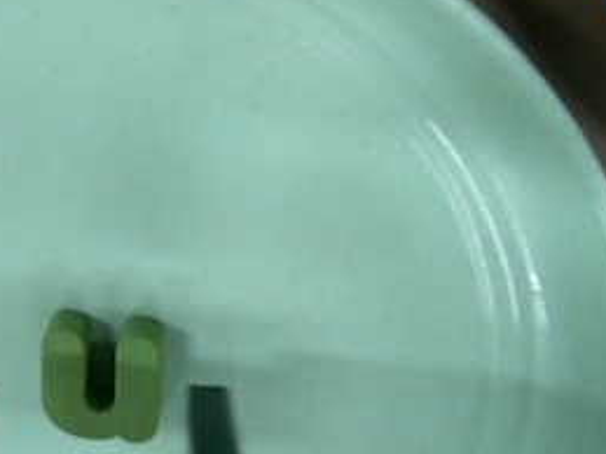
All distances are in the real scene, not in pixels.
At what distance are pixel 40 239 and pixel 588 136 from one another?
0.103 metres

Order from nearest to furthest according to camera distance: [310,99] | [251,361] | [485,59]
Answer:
1. [485,59]
2. [310,99]
3. [251,361]

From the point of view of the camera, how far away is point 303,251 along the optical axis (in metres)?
0.173

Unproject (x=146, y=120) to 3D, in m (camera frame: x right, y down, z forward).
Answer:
(-0.028, -0.019, 0.162)

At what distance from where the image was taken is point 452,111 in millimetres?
155

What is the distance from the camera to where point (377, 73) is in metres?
0.156

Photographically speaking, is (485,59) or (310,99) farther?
(310,99)

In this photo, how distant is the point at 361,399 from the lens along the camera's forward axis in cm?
18.6

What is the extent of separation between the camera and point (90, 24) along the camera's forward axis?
15.4 cm

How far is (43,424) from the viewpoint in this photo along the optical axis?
18.6 cm

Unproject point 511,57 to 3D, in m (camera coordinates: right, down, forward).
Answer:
(0.030, -0.025, 0.137)

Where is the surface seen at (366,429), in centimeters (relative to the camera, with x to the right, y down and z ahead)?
(1.1, 3.9, 18.9)

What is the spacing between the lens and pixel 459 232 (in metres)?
0.171

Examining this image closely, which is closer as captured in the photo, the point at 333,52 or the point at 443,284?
the point at 333,52

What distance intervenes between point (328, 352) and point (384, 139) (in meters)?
0.044

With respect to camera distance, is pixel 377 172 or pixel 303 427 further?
pixel 303 427

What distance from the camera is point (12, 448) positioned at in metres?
0.188

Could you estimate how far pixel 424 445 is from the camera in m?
0.190

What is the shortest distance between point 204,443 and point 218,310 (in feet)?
0.128

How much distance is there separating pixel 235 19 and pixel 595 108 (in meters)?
0.067

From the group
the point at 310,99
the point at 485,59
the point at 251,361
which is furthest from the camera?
the point at 251,361

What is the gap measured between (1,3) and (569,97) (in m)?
0.102

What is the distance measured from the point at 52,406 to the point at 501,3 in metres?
0.111
